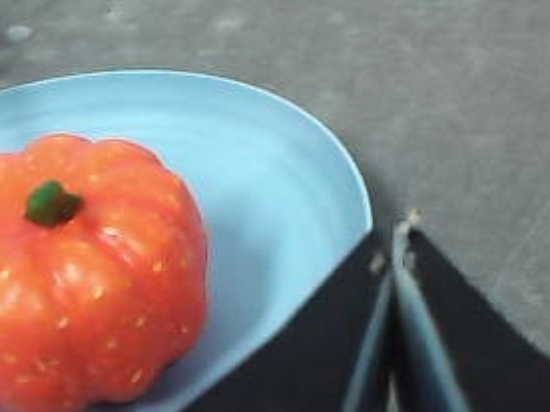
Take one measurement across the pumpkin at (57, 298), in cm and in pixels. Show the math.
Real size ≈ 7.3 cm
Endpoints: (17, 153), (87, 406)
Apparent size = √((87 - 17)² + (406 - 153)²) = 263 px
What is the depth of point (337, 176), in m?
0.301
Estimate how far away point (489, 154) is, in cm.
33.6
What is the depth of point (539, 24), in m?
0.410
